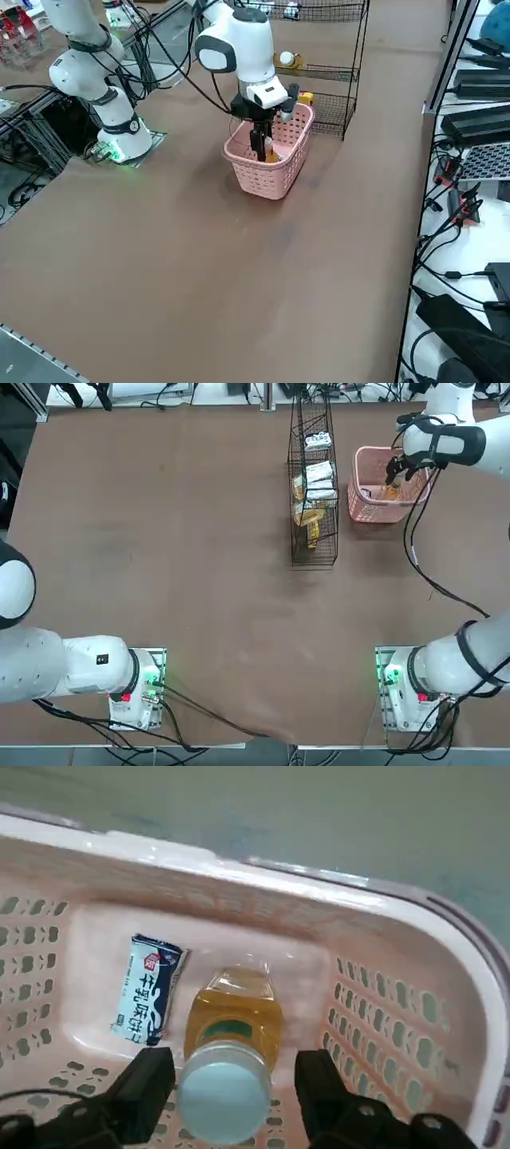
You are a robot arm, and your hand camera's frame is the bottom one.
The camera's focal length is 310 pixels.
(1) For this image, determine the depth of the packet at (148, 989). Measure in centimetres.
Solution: 25.7
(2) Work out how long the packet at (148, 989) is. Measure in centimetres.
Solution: 8.9
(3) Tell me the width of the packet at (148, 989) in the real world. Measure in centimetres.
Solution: 4.0
